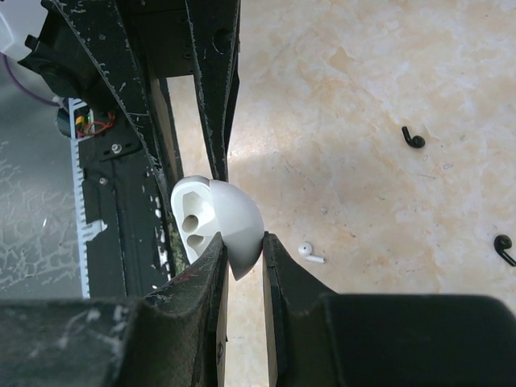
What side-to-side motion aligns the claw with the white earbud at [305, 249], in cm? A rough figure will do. right 6cm
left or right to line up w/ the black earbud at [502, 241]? right
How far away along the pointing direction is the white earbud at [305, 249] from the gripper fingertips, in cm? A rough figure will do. 11cm
